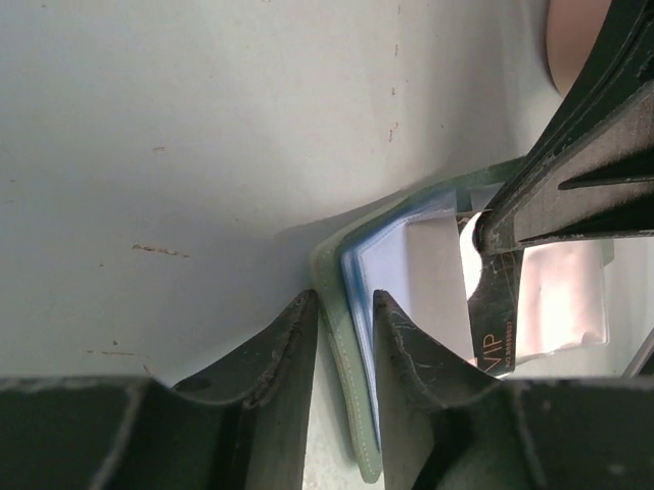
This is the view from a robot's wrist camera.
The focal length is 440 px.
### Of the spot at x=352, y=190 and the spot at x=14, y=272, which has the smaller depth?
The spot at x=14, y=272

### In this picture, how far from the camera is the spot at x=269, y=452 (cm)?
6.3 cm

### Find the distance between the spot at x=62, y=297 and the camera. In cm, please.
10.6 cm

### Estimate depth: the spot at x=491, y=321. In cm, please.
18.9 cm

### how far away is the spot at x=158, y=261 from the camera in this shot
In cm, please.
11.9 cm

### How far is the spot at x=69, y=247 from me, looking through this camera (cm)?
10.6 cm

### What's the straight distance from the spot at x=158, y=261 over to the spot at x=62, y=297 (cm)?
2.3 cm

